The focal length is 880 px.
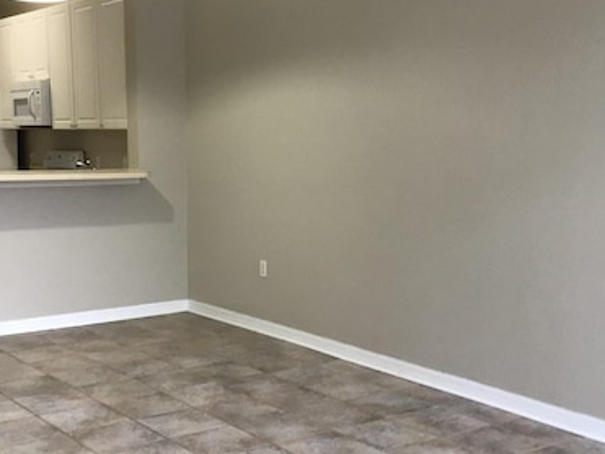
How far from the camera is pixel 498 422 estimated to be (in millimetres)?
3679

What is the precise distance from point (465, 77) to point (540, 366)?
4.19ft

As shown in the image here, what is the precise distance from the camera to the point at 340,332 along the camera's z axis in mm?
4719

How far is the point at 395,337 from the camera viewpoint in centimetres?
438

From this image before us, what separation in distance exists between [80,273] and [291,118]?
168 centimetres

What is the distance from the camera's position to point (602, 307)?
3449mm

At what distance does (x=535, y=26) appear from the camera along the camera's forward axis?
3.60m

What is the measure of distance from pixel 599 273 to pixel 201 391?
1.82 meters

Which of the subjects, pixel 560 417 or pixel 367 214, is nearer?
pixel 560 417

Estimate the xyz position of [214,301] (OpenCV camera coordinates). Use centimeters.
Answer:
(-57, 48, 567)

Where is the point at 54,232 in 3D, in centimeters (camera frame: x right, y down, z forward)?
(-152, 4, 537)

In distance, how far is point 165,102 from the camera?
5.65m

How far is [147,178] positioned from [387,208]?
1.90 meters

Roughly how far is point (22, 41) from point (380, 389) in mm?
4473

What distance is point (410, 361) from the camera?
14.1ft

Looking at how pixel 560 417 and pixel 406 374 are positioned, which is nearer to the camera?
pixel 560 417

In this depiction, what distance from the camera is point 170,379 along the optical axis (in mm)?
4252

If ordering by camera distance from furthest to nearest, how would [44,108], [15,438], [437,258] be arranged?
1. [44,108]
2. [437,258]
3. [15,438]

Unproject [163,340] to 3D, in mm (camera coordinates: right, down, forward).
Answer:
(-799, 654, 5058)

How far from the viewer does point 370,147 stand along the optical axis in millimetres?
4424

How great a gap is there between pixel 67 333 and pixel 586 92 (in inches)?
128

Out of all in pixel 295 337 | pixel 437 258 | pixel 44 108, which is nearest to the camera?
pixel 437 258
